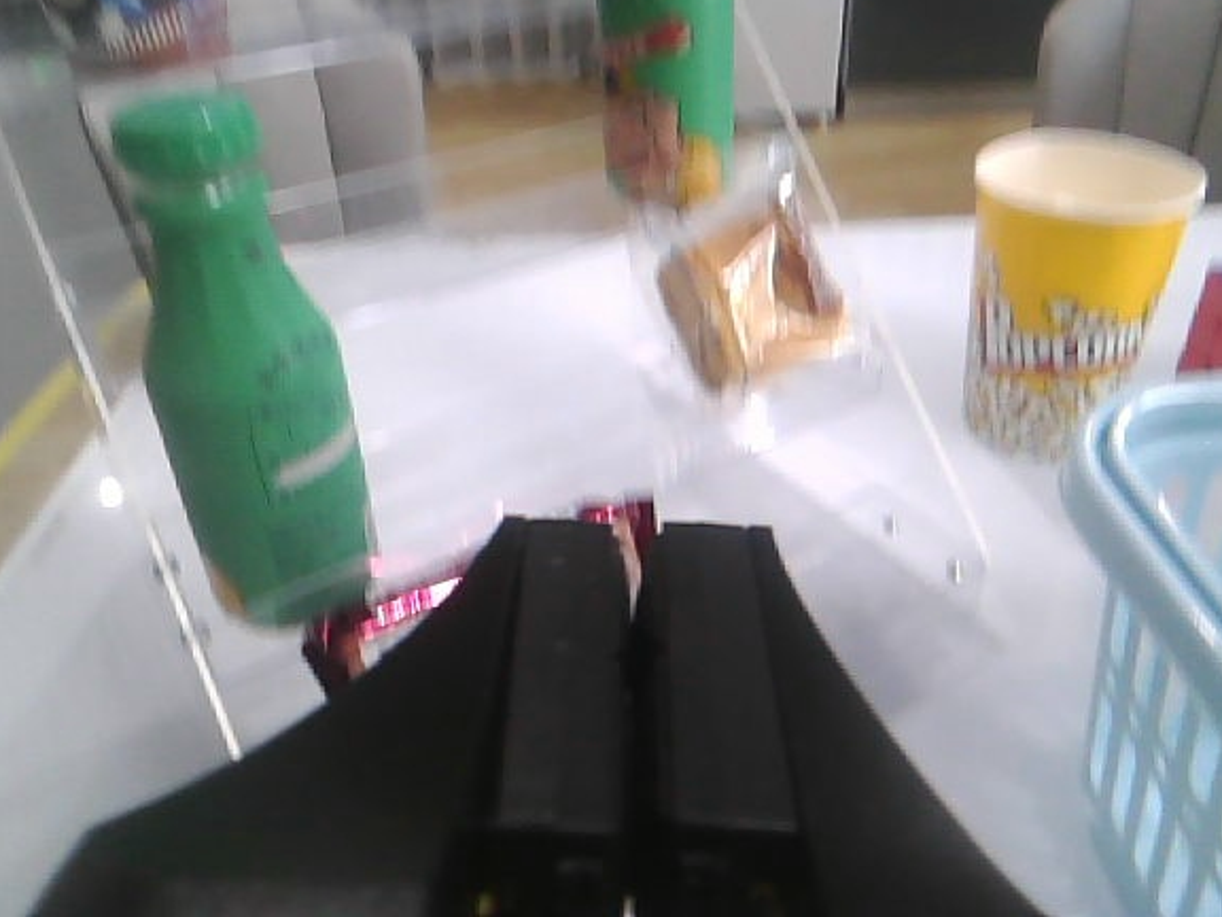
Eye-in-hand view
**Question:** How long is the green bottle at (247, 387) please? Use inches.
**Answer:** roughly 7.5 in

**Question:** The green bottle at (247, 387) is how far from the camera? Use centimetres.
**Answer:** roughly 34.7 cm

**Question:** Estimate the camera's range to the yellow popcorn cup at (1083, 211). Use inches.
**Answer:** roughly 21.4 in

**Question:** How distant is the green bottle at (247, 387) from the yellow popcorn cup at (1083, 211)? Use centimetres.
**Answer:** roughly 41.9 cm

